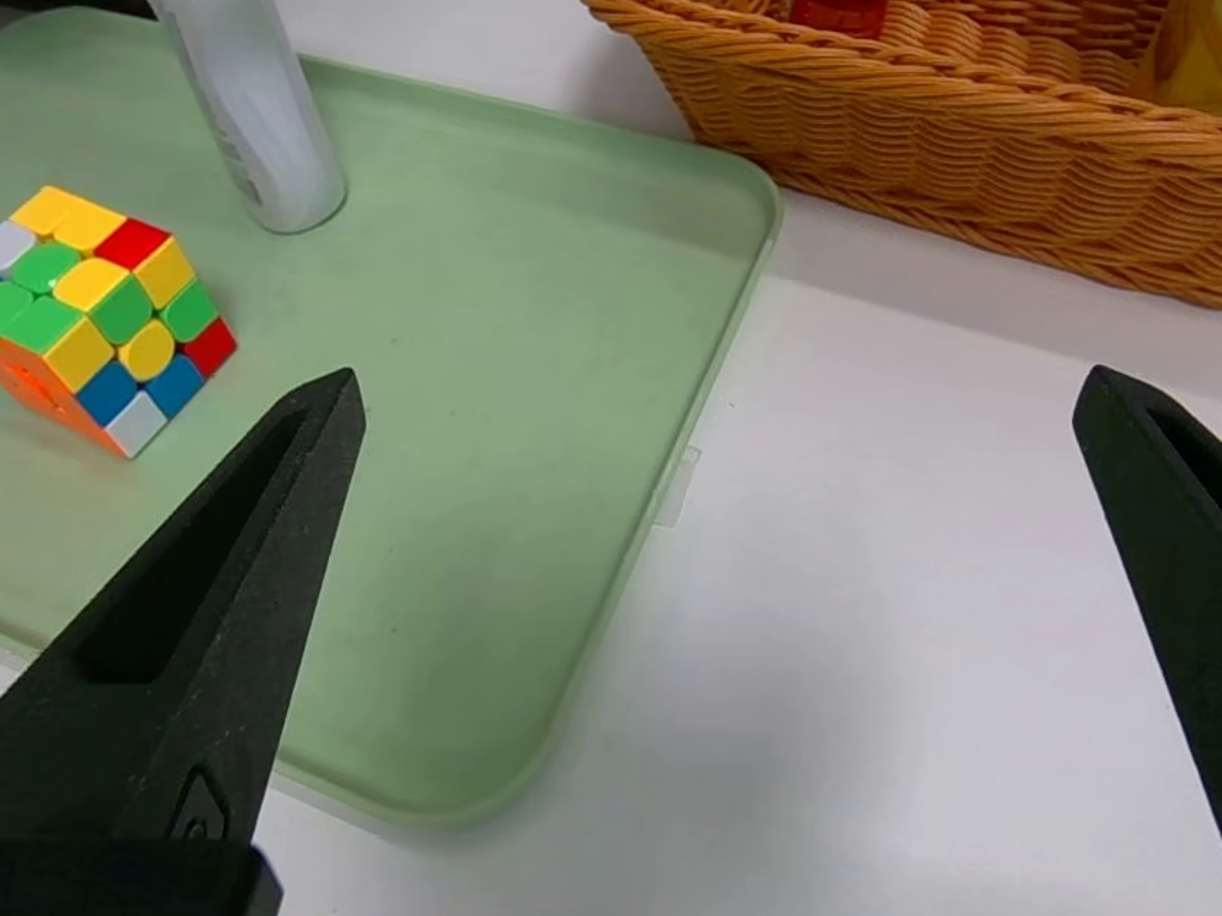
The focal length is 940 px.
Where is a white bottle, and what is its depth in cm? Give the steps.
Position in the image: (233, 74)
Edges: (191, 79), (285, 33)
Size in the image = sqrt((285 - 191)^2 + (79 - 33)^2) = 105 px
True size ≈ 3.7 cm
Depth = focal length * true size / size in the image = 940 * 3.7 / 105 = 33.1 cm
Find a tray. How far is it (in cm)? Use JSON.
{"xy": [521, 279], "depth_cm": 35.9}
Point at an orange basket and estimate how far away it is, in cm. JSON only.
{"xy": [964, 127], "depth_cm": 29.3}
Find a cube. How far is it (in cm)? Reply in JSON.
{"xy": [72, 305], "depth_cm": 27.4}
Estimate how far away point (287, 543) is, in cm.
9.7
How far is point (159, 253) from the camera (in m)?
0.288
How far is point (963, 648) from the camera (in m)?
0.273
